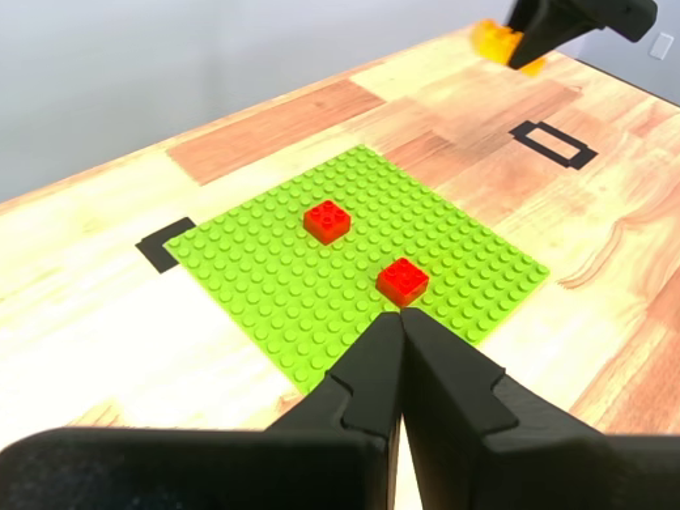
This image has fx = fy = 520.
[request] Work out which of point [413, 124] and point [147, 391] is closer to the camera.
[reply] point [147, 391]
[request] So how far is point [574, 90] from point [413, 124]?
[reply] 28.8 cm
[request] Depth to point [130, 392], please.
[reply] 36.6 cm
[request] How far from point [156, 387] is point [147, 391]?
[reply] 0.6 cm
[request] How far into the scene is point [221, 105], counting from the camera?
[reply] 126.2 cm
[request] What is the direct line distance between point [544, 216] and point [130, 392]?
[reply] 42.4 cm
